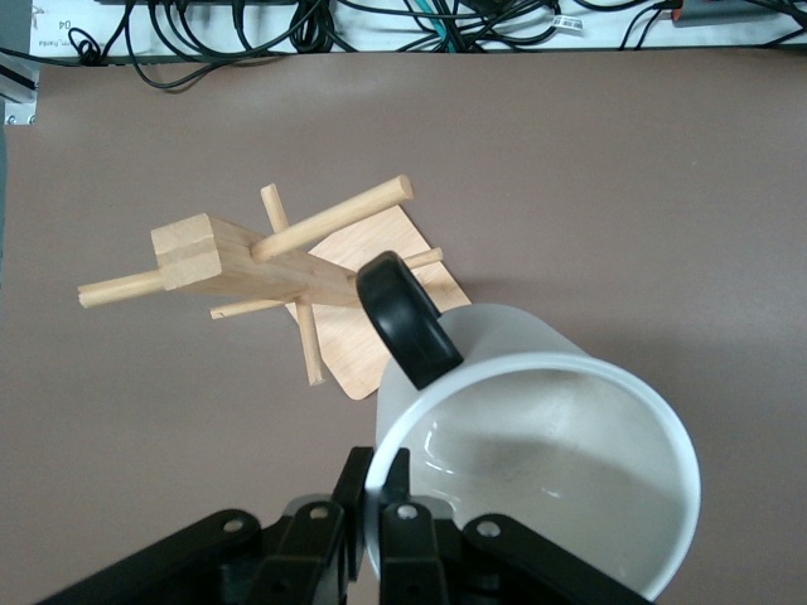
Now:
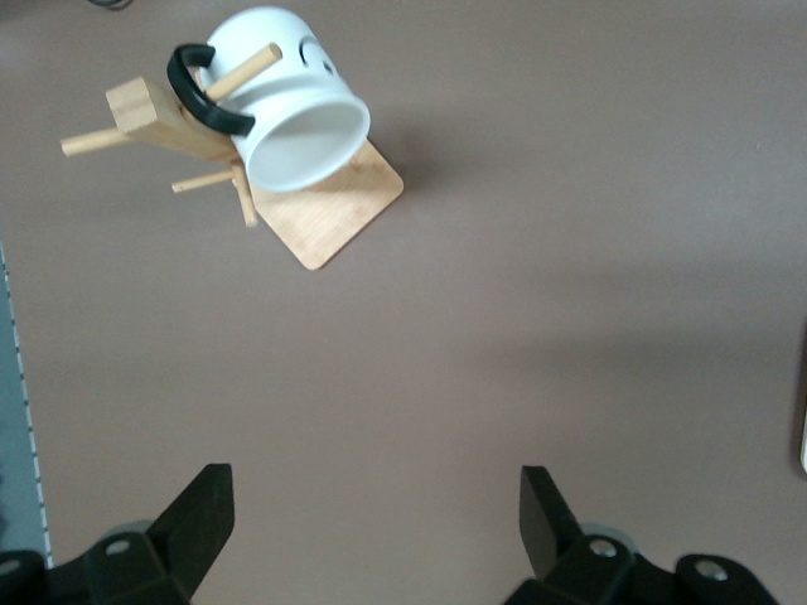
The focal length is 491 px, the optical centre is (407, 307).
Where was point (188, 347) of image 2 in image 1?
[194, 474]
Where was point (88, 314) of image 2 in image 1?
[83, 420]
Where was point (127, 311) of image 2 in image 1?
[129, 423]
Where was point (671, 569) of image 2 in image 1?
on the gripper
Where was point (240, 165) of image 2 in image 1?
[307, 306]
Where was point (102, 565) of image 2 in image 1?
on the gripper
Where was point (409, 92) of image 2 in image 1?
[489, 209]
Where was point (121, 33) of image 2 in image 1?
[175, 117]
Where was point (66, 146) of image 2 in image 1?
[84, 295]
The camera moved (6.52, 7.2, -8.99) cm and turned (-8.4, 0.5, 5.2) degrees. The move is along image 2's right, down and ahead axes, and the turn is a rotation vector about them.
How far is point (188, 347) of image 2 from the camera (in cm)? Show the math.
Match in image 1: (194, 474)
Lens distortion: small
Corrected for the turn = (194, 474) rotated by (8.4, -0.5, -5.2) degrees = (210, 415)
Shift in y = 415 - 347 = 68 px
Pixels from centre = 415 - 307 = 108 px
Depth = (focal length * move down - pixels from centre * move ahead) / shift = (491 * 7.2 - 108 * (-8.99)) / 68 = (3535.2 - (-970.92)) / 68 = 4506.12 / 68 = 66.3 cm
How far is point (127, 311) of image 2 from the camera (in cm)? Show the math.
Match in image 1: (129, 423)
Lens distortion: small
Corrected for the turn = (129, 423) rotated by (8.4, -0.5, -5.2) degrees = (139, 374)
Shift in y = 374 - 311 = 63 px
Pixels from centre = 374 - 307 = 67 px
Depth = (focal length * move down - pixels from centre * move ahead) / shift = (491 * 7.2 - 67 * (-8.99)) / 63 = (3535.2 - (-602.33)) / 63 = 4137.53 / 63 = 65.7 cm
